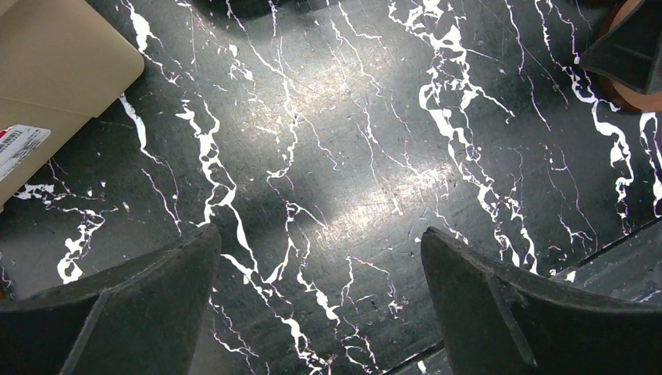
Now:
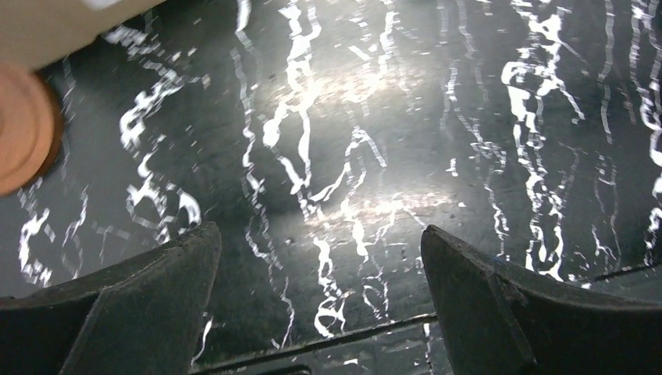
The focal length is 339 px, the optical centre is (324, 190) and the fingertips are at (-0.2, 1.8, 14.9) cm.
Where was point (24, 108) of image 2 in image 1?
out of view
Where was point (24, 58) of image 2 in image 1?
out of view
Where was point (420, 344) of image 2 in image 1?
out of view
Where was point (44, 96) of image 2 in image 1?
out of view
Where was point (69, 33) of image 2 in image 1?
out of view
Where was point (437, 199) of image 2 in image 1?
[391, 243]
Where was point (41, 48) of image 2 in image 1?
out of view
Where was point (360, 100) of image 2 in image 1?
[282, 174]
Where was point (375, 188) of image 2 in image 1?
[324, 253]
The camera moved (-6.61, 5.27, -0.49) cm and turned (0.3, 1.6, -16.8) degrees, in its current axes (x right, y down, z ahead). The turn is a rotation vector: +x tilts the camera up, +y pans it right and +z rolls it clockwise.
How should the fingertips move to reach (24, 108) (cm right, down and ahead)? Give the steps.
Match in image 1: out of view, so can't triangulate
Depth ~ 23.5 cm
Right of the camera ~ -21.2 cm
Down from the camera ~ -5.8 cm
From the fingertips = (right, down, depth) - fingertips = (-21.2, -5.8, 23.5) - (-0.2, 1.8, 14.9) = (-21.0, -7.6, 8.6) cm
Between the fingers? no
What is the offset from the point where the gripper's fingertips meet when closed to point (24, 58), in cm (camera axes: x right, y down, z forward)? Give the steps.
Match in image 1: out of view, so can't triangulate
Depth ~ 22.0 cm
Right of the camera ~ -19.8 cm
Down from the camera ~ -8.7 cm
From the fingertips = (right, down, depth) - fingertips = (-19.8, -8.7, 22.0) - (-0.2, 1.8, 14.9) = (-19.6, -10.5, 7.1) cm
Between the fingers? no
